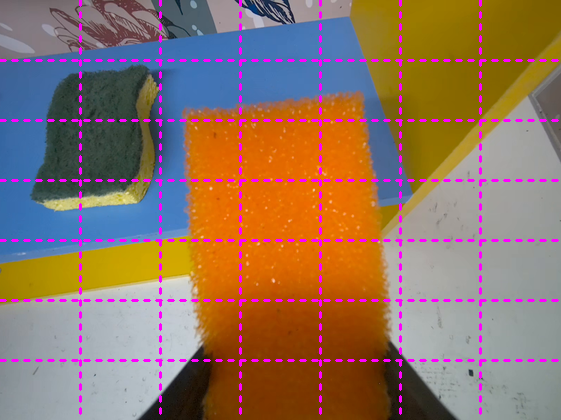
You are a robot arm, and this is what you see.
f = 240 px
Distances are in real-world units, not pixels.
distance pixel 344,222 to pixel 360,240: 0.8 cm
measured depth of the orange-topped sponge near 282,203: 8.2 cm
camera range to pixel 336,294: 7.8 cm
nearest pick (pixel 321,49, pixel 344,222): Pixel 344,222
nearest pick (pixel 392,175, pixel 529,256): Pixel 392,175
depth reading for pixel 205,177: 8.7 cm
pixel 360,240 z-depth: 7.9 cm
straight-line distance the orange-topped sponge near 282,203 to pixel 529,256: 36.5 cm
